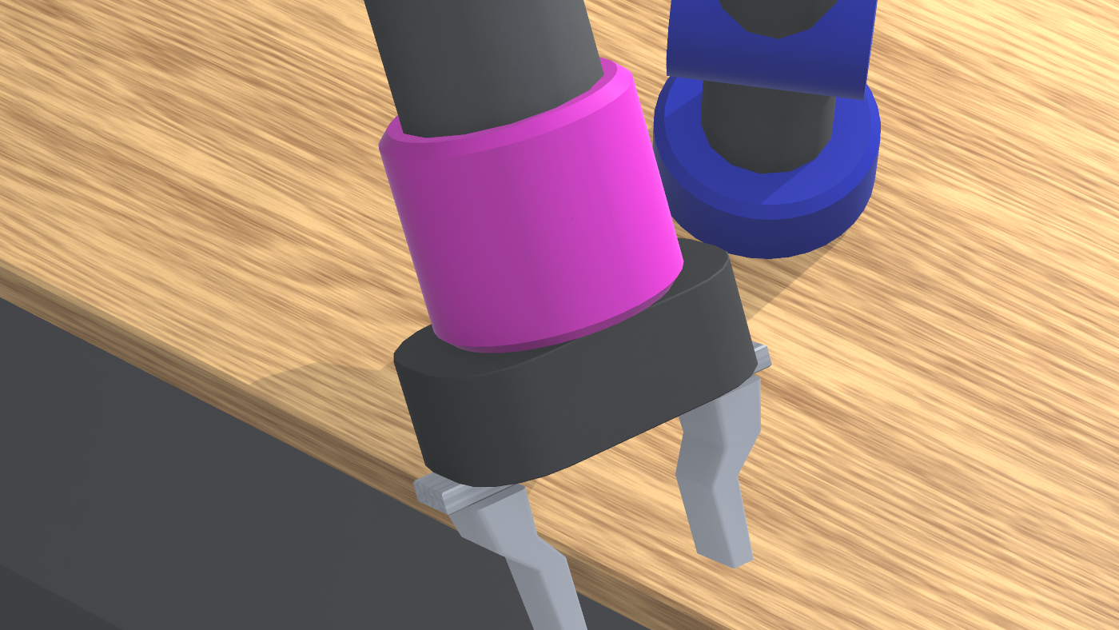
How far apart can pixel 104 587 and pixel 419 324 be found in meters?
1.028

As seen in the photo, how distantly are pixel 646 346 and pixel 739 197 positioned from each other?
1.496ft

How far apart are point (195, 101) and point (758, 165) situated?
228 millimetres

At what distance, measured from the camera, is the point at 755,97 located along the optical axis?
1.210 metres

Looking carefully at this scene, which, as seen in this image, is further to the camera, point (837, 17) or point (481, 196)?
point (837, 17)

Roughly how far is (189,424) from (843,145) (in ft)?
3.662

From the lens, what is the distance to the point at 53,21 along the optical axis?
133.3 centimetres

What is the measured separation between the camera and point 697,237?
127.0 centimetres

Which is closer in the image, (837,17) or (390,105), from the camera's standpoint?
(837,17)

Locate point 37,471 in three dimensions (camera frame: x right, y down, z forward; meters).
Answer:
(-0.356, 0.107, 2.285)

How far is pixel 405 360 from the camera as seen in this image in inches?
31.63

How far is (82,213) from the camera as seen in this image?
128.5 centimetres

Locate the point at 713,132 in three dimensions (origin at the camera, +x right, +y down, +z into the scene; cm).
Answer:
(5.7, -6.8, 124.7)

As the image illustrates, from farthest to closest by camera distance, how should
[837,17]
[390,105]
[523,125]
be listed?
[390,105], [837,17], [523,125]

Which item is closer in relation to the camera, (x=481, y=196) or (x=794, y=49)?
(x=481, y=196)

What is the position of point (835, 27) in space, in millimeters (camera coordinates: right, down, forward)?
(96, -100, 1167)

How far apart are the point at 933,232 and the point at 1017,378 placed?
70 mm

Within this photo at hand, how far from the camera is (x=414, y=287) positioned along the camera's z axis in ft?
4.153

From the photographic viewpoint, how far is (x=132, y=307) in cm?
126.2

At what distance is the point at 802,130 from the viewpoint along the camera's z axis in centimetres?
123.1

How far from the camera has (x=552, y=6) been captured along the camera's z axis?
2.531 ft

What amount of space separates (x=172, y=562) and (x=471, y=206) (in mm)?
1506

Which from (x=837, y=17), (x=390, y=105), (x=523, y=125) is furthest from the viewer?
(x=390, y=105)
